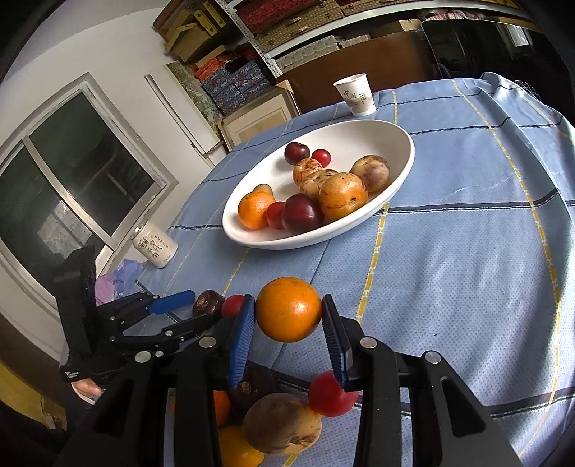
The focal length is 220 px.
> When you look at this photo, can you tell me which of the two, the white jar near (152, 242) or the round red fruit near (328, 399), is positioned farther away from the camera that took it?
Looks like the white jar.
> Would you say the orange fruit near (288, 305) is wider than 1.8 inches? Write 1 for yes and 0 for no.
0
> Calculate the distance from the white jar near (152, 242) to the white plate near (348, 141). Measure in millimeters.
Around 381 millimeters, point to point.
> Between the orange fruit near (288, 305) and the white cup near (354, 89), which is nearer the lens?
Going with the orange fruit.
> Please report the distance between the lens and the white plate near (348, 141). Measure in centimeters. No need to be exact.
31 centimeters from the camera.
